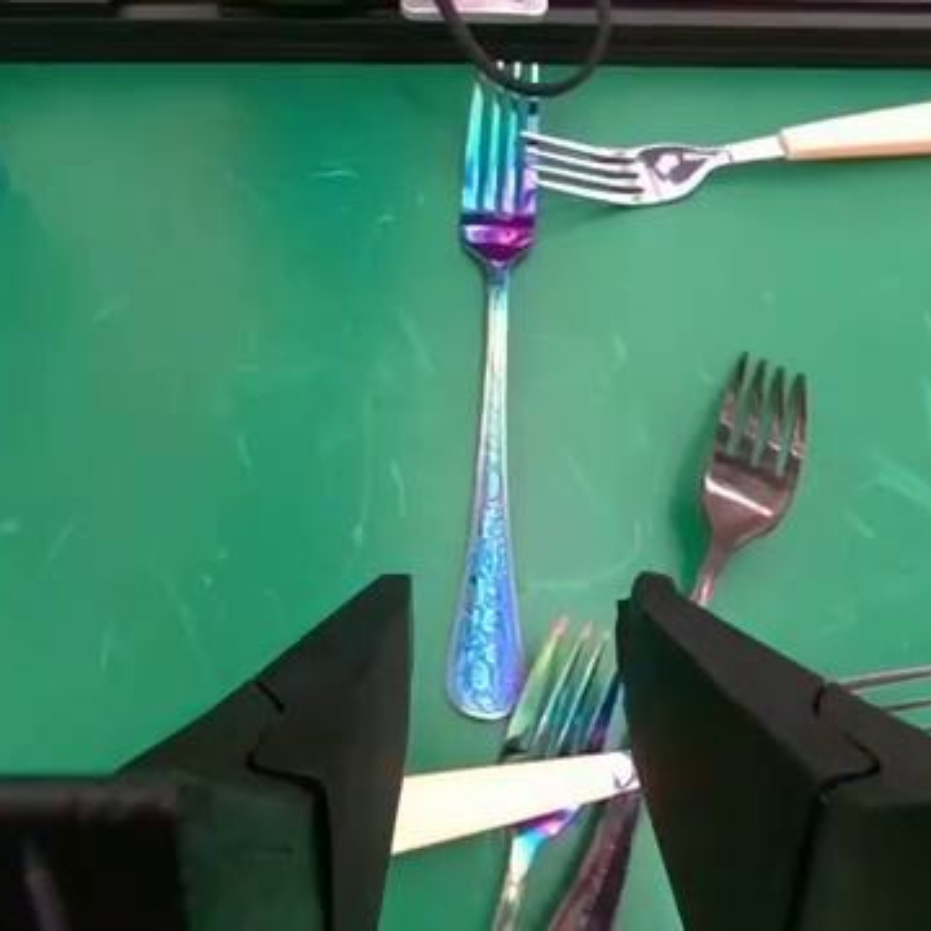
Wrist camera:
Operator: If I exchange the positions of the dark grey fork at x=751, y=466 and the cream handle at x=487, y=802, which way does the dark grey fork at x=751, y=466 travel in this photo, left or right?
Robot: Left
Operator: A tray lid slides in from the camera's right side. Which is hidden first: the dark grey fork at x=751, y=466 or the iridescent fork at x=487, y=443?
Robot: The dark grey fork
